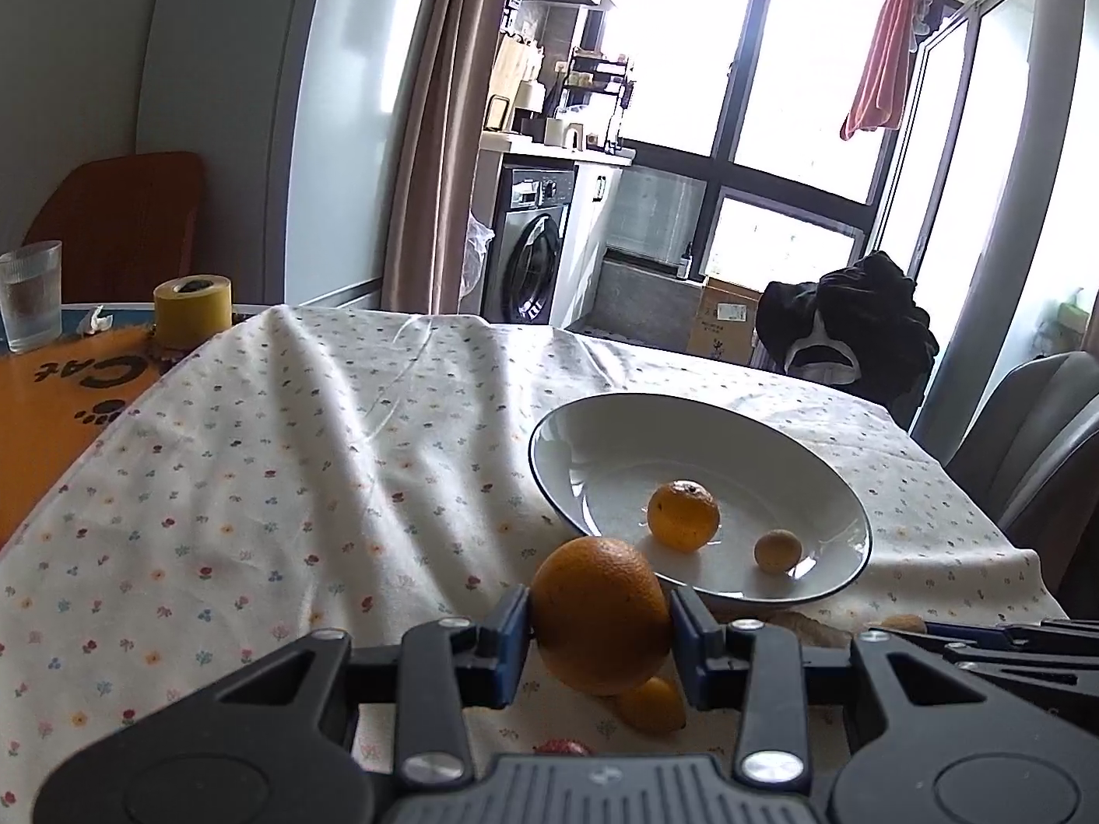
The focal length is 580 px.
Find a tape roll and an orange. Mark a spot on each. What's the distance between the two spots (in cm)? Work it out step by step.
Tape roll: pixel (196, 305), depth ≈ 40.2 cm
Orange: pixel (598, 603), depth ≈ 12.7 cm
Gap in the image plane ≈ 39.1 cm
Depth gap = 40.2 − 12.7 = 27.5 cm
Straight-line distance = √(gap in the image plane² + depth gap²) = √(39.1² + 27.5²) = 47.8 cm
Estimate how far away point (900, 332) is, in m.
1.16
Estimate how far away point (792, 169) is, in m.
2.45
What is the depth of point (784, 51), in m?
2.15
